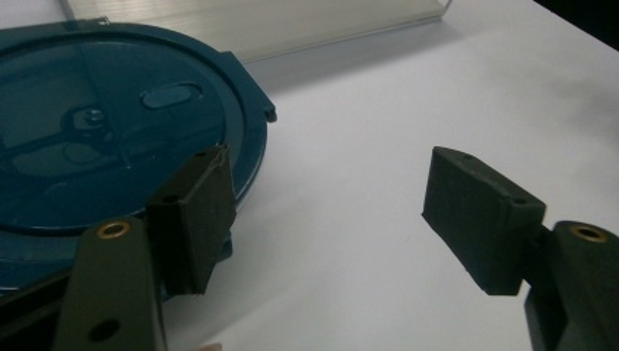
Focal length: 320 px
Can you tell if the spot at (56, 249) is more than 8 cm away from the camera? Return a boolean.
True
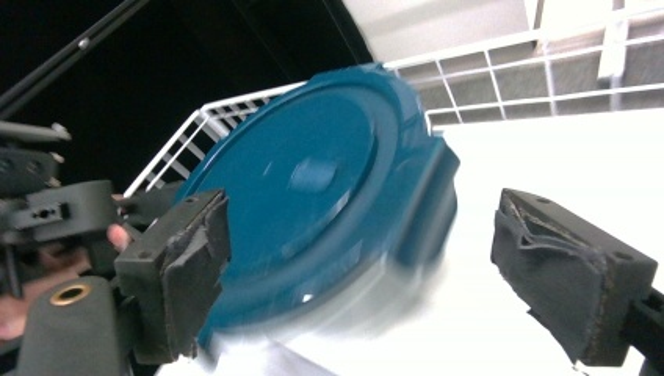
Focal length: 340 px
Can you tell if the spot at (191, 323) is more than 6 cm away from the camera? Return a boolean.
True
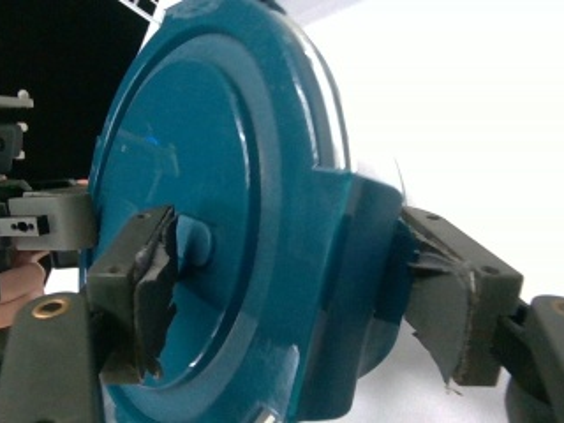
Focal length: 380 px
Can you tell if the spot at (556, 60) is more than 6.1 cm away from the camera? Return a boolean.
True
